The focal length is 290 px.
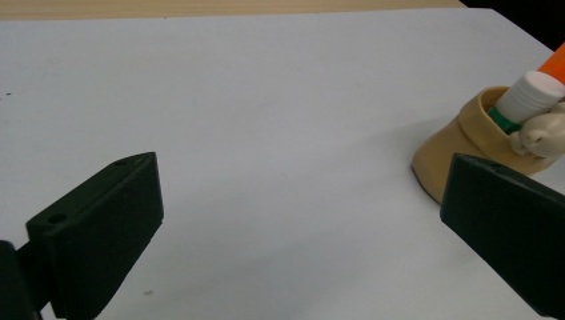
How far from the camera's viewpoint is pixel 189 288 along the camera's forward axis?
168mm

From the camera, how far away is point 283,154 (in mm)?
241

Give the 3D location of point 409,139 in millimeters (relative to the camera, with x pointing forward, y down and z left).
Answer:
(283, -21, -125)

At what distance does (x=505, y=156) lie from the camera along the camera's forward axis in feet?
0.623

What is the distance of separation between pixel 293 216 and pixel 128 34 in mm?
248

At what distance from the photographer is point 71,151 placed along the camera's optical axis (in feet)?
0.663

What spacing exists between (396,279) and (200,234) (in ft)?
0.445

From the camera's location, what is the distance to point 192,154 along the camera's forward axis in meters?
0.223

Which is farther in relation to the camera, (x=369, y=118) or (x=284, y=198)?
(x=369, y=118)

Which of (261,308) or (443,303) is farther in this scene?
(443,303)

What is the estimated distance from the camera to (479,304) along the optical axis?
0.651 ft

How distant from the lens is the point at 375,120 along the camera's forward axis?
28.9cm

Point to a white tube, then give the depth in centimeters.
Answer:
(533,94), 17.8 centimeters

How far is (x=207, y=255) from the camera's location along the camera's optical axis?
18.1 cm

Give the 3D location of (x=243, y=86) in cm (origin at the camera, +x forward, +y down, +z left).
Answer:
(27.9, -7.2, 3.8)

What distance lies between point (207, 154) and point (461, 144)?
0.626 feet

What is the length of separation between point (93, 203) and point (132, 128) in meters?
0.182
